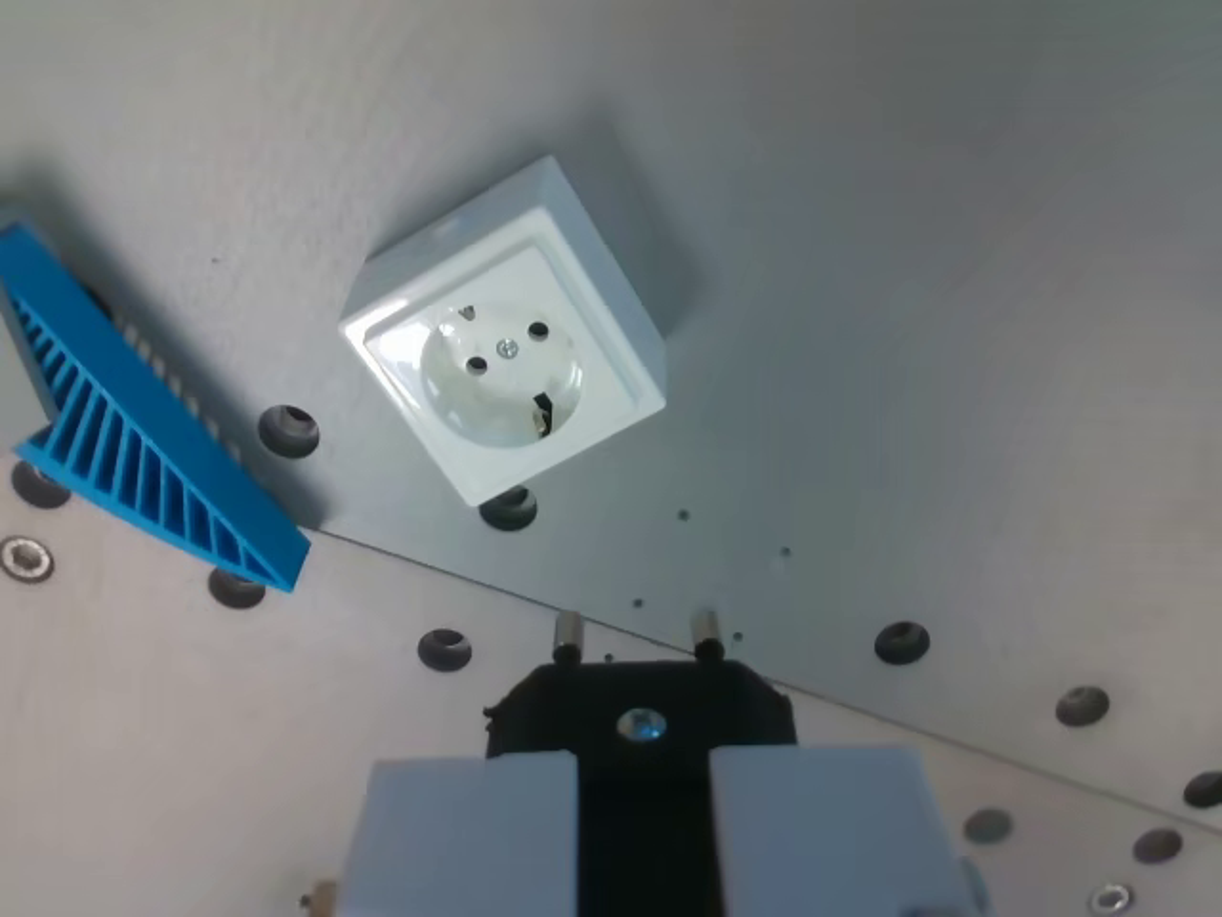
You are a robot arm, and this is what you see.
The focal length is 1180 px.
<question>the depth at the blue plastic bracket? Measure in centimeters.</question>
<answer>Maybe 32.4 cm.</answer>
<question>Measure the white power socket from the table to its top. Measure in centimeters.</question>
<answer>Its top is 5.1 cm up.</answer>
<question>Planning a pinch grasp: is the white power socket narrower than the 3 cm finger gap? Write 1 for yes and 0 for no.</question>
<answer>0</answer>
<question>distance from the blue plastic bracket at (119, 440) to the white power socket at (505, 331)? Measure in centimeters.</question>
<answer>roughly 11.3 cm</answer>
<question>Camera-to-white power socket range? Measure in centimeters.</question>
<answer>Roughly 29.8 cm.</answer>
